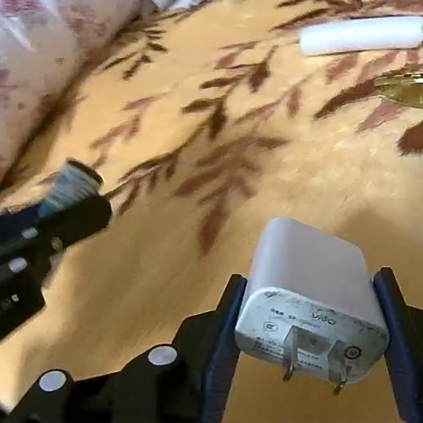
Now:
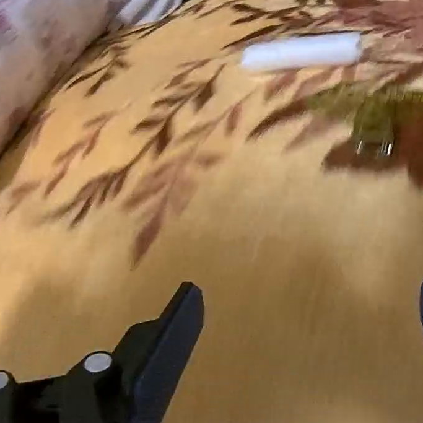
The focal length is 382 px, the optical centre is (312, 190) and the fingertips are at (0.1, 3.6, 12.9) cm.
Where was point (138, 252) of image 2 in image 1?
[206, 238]
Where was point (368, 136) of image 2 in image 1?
out of view
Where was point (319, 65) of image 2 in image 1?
[382, 47]
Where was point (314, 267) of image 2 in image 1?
[407, 250]
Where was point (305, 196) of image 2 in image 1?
[384, 179]
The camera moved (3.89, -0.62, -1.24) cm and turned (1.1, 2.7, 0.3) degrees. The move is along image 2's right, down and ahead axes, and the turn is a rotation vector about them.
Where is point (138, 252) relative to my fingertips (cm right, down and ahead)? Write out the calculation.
In image 1: (206, 238)
Lens distortion: too large to triangulate
Estimated depth ≈ 22.6 cm
Right of the camera ≈ -11.2 cm
Down from the camera ≈ 4.1 cm
From the fingertips = (right, down, depth) - fingertips = (-11.2, 4.1, 22.6) - (0.1, 3.6, 12.9) = (-11.3, 0.5, 9.7) cm
Is that point where the fingertips would close? no
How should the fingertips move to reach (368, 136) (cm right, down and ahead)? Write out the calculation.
In image 1: out of view, so can't triangulate
Estimated depth ≈ 28.0 cm
Right of the camera = (x - centre x) × depth / focal length = (368 - 312) × 28.0 / 382 = 4.1 cm
Down from the camera = (y - centre y) × depth / focal length = (136 - 190) × 28.0 / 382 = -4.0 cm
From the fingertips = (right, down, depth) - fingertips = (4.1, -4.0, 28.0) - (0.1, 3.6, 12.9) = (4.0, -7.6, 15.1) cm
Is that point where the fingertips would close? no
